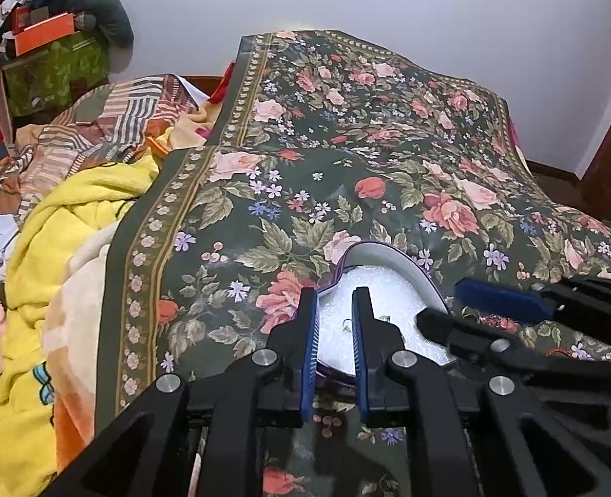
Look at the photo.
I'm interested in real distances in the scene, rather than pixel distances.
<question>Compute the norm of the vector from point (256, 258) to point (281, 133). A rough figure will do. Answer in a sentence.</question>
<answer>The real-world distance between point (256, 258) and point (281, 133) is approximately 12 in.</answer>
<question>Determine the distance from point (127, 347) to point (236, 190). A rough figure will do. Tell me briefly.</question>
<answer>The distance from point (127, 347) to point (236, 190) is 6 in.</answer>
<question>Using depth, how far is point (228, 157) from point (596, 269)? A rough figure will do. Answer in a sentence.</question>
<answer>The direct distance between point (228, 157) and point (596, 269) works out to 17 in.</answer>
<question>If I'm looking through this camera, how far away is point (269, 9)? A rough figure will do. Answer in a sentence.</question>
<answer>Relative to the camera, point (269, 9) sits at a depth of 44 in.</answer>
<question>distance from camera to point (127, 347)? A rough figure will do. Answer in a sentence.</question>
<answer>From the viewpoint of this photo, point (127, 347) is 7 in away.</answer>
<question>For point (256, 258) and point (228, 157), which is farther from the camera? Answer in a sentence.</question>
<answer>Depth comparison of point (256, 258) and point (228, 157): the farther is point (228, 157).</answer>
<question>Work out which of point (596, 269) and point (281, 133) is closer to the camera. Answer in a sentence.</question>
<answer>Out of point (596, 269) and point (281, 133), closest to the camera is point (596, 269).</answer>
